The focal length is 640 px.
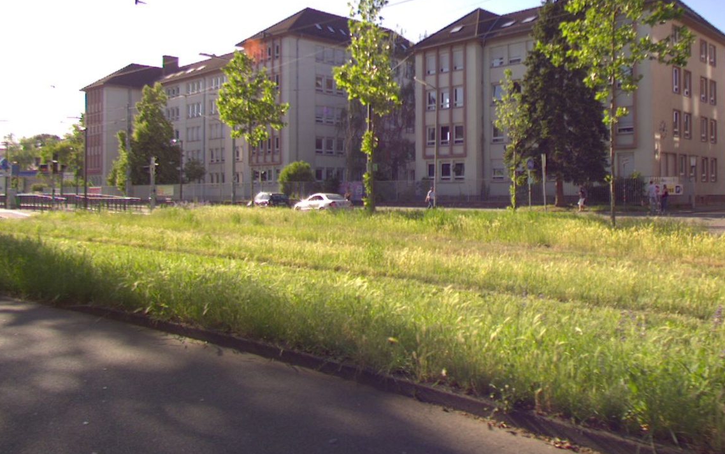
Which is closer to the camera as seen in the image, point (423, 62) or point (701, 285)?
point (701, 285)

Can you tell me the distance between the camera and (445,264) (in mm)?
10119

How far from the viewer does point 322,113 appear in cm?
6925

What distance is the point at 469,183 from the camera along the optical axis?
179 feet

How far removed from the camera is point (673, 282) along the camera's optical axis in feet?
25.2

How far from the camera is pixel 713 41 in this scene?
168 feet

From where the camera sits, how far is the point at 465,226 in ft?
59.4

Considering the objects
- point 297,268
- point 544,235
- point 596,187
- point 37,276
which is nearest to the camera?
point 37,276

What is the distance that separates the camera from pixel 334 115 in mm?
70186

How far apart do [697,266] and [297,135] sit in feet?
193

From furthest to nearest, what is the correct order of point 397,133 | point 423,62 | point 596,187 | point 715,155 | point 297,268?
1. point 397,133
2. point 423,62
3. point 715,155
4. point 596,187
5. point 297,268

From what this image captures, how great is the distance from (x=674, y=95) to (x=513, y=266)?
4212cm

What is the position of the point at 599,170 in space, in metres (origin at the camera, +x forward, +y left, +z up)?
(37.15, -14.43, 3.29)

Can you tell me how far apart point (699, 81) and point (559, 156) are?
20.9m

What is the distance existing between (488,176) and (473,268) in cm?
4587

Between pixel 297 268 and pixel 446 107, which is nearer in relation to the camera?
pixel 297 268

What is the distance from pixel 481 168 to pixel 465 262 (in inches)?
1789

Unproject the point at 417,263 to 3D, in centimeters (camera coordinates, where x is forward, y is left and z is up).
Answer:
(1033, -91, -56)

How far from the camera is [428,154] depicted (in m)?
58.1

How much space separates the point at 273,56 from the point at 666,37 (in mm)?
57968

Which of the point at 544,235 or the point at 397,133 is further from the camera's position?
the point at 397,133

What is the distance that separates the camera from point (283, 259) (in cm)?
1219

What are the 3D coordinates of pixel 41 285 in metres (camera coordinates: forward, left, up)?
(9.36, 4.33, -0.75)
